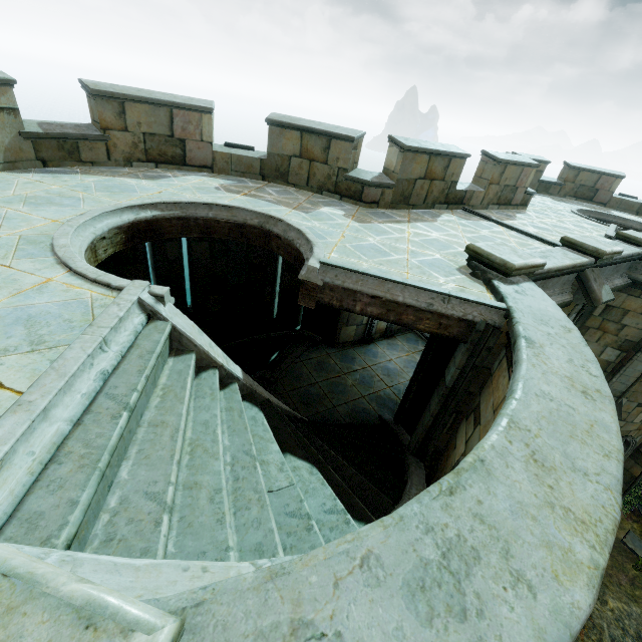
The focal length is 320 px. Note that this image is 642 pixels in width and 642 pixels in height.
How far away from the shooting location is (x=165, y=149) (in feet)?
25.0

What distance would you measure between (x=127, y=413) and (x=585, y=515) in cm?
312

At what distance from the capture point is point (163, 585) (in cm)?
178

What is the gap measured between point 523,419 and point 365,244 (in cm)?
392

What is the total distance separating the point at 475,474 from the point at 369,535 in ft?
2.80

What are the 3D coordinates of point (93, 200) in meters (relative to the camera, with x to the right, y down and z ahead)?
(-3.78, -2.01, 5.34)

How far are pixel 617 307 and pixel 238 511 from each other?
12.0m

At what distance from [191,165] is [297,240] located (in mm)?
4414

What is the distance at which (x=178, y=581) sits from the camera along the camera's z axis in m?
1.84

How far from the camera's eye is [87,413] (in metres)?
2.30

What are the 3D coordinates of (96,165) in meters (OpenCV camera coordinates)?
(-4.90, -3.41, 7.01)

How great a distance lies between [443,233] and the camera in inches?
282

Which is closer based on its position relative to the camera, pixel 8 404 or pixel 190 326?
pixel 8 404

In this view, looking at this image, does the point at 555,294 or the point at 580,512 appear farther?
the point at 555,294

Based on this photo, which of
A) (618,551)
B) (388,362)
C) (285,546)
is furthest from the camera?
(618,551)

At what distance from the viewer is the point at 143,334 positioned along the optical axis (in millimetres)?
3076

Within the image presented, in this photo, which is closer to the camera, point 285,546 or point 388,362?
point 285,546

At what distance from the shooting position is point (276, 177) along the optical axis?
27.4 feet

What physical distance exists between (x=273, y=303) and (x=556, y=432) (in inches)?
346

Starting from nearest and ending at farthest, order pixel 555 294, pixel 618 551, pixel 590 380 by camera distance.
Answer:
pixel 590 380
pixel 555 294
pixel 618 551

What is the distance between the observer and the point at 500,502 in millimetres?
1946

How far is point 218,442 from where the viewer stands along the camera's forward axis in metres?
2.91

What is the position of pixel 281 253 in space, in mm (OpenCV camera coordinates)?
(-760, -1299, 6160)
